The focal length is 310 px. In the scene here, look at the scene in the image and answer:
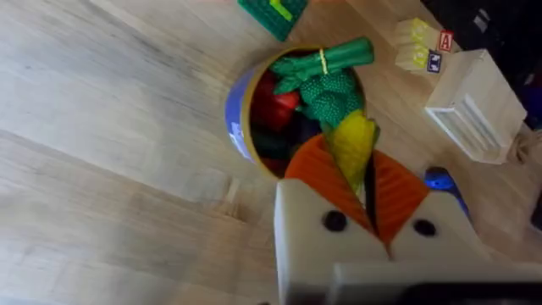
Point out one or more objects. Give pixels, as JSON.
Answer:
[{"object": "small yellow oblong toy vegetable", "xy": [351, 146]}]

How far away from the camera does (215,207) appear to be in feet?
1.21

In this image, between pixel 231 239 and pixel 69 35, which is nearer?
pixel 69 35

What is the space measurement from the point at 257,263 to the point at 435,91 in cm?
41.7

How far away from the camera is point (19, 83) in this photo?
10.99 inches

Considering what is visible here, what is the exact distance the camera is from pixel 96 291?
318 millimetres

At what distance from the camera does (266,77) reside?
1.069 ft

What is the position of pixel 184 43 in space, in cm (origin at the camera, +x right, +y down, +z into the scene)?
(-9.4, -12.4, 34.2)

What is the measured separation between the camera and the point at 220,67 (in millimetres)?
361

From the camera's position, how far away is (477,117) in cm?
50.9

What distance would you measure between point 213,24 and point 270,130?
0.14 m

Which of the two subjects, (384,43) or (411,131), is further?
(411,131)

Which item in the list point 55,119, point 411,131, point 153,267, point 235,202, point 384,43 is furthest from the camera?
point 411,131

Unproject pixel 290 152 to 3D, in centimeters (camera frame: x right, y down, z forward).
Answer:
(2.4, -0.3, 34.7)

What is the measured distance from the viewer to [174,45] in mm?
337

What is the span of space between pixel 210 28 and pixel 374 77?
0.26 meters

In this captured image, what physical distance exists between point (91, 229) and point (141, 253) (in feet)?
0.19

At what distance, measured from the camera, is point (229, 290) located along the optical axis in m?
0.39
